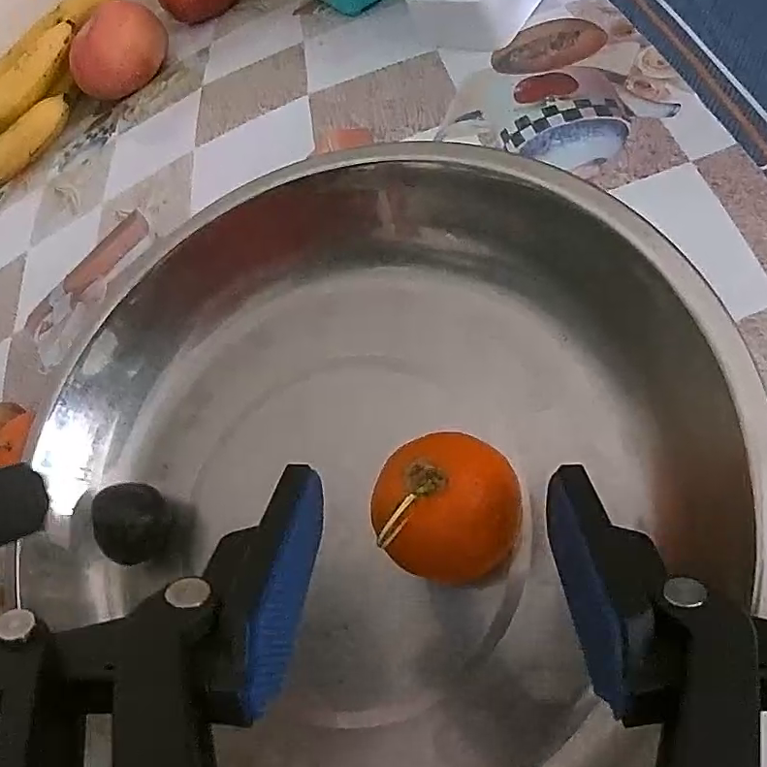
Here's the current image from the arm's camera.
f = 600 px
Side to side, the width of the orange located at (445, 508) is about 0.035m.
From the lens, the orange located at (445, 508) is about 0.127m away.
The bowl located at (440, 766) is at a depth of 0.125m.
